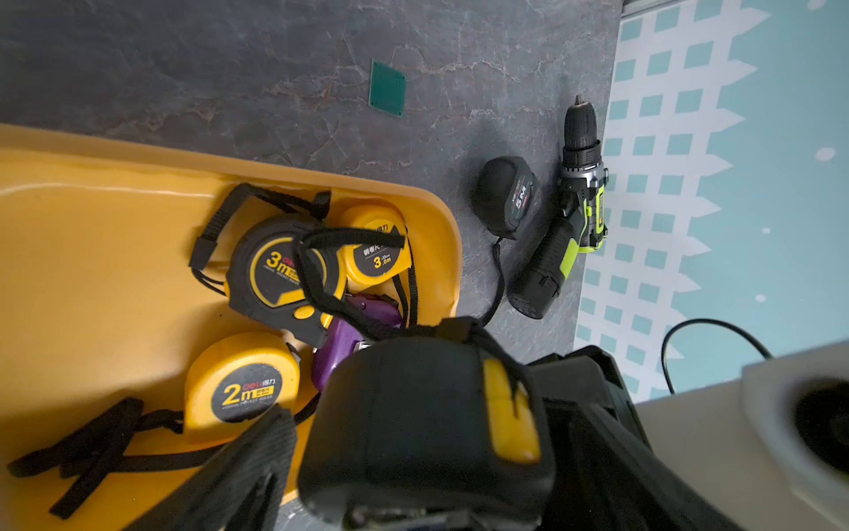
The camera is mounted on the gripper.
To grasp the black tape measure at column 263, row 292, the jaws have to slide left.
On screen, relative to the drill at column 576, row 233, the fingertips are lower.
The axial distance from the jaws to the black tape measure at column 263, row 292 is 3in.
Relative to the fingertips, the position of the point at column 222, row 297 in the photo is higher.
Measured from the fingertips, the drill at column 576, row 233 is 14in away.
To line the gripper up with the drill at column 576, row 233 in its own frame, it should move 8in right and 2in down.
